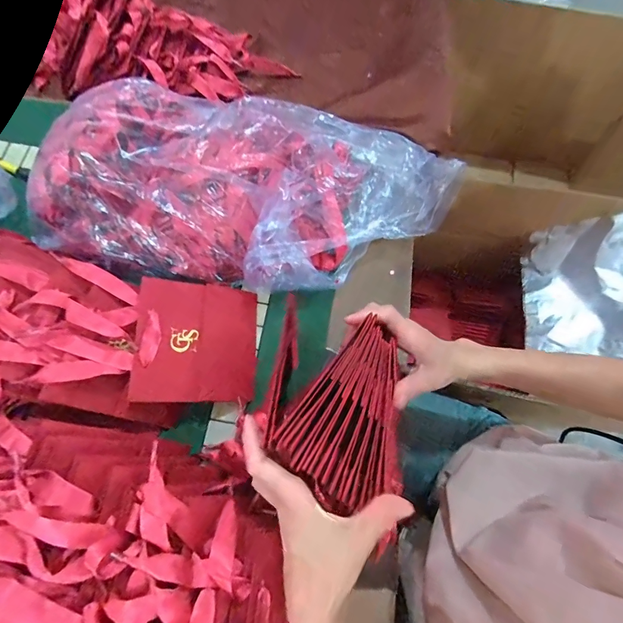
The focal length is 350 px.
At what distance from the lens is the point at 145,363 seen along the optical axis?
15.14 inches

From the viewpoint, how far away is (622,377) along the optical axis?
0.359 metres

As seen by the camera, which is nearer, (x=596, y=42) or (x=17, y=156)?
(x=17, y=156)

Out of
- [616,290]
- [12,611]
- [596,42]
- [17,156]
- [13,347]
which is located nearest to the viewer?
[12,611]

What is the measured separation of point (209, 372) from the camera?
41.5 cm

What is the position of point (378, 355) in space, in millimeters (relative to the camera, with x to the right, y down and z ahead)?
(61, 40, 321)

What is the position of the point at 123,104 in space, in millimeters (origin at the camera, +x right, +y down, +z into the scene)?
(-214, -235, 402)

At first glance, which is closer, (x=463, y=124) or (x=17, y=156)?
(x=17, y=156)

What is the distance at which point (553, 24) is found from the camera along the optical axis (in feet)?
2.716

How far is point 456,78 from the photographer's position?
1.113m

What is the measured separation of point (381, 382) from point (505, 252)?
625 mm

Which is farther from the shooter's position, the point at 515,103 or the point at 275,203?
the point at 515,103

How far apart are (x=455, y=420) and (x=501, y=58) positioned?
1039 millimetres

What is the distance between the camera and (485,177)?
1054 mm

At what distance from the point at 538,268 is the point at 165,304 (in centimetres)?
73.4

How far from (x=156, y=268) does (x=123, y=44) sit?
0.342 m

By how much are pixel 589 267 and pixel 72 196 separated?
829 millimetres

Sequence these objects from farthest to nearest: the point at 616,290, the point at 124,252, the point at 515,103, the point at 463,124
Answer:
the point at 463,124 → the point at 515,103 → the point at 616,290 → the point at 124,252

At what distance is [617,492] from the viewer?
0.799ft

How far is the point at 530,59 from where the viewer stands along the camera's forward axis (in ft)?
3.176

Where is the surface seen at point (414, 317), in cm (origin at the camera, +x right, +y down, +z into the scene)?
(25.0, 1.6, 85.6)

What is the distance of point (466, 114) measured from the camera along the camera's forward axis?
124.7 centimetres

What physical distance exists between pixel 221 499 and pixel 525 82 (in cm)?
134.5
